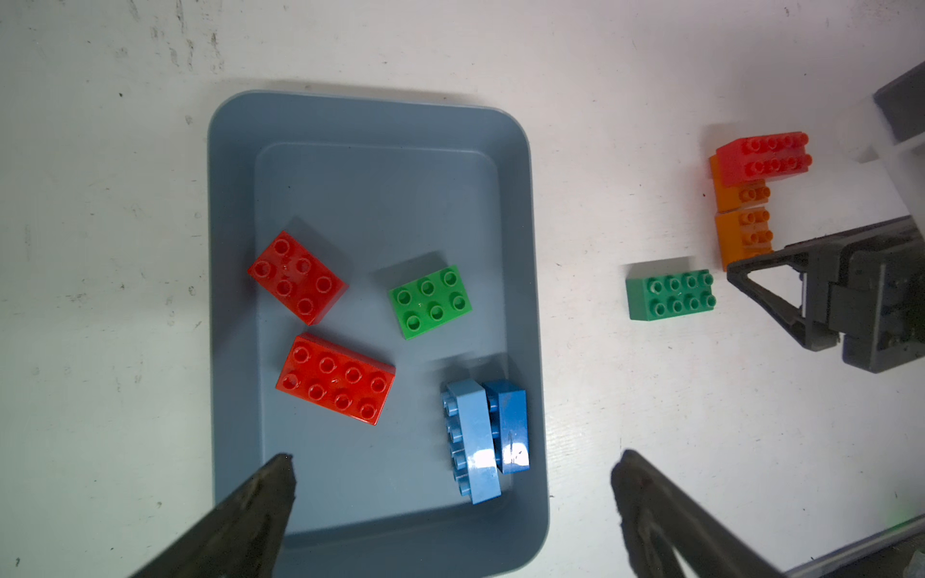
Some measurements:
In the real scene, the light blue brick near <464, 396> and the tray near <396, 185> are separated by 142 millimeters, point to point.
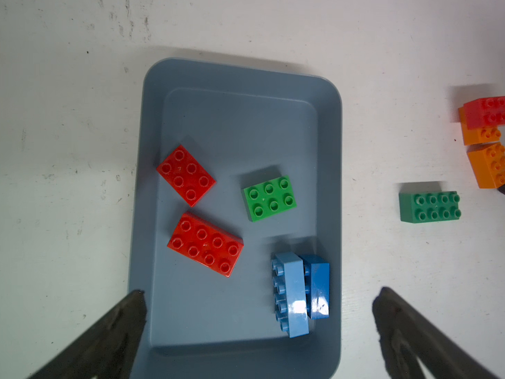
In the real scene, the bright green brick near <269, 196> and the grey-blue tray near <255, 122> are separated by 79 millimeters, point to point.
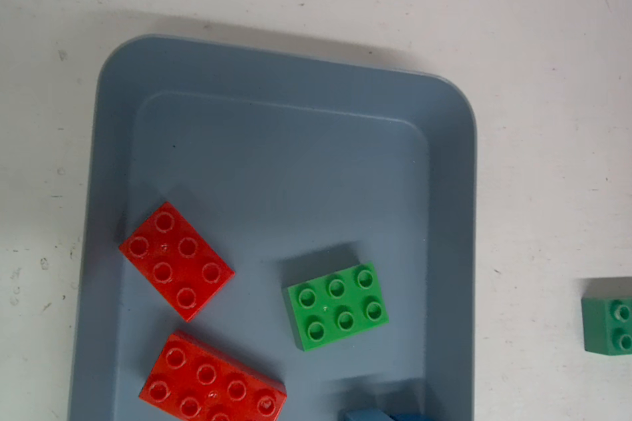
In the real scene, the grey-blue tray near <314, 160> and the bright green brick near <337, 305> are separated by 80 millimeters, point to point.
